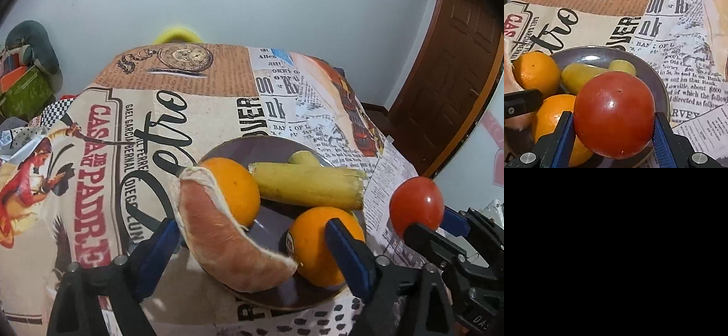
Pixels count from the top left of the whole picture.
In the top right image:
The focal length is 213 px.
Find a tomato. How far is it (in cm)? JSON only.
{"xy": [614, 114], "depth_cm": 9.9}
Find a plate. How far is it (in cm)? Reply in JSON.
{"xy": [652, 76], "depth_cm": 26.0}
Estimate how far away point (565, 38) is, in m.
0.387
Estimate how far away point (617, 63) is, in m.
0.255
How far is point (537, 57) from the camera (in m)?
0.243
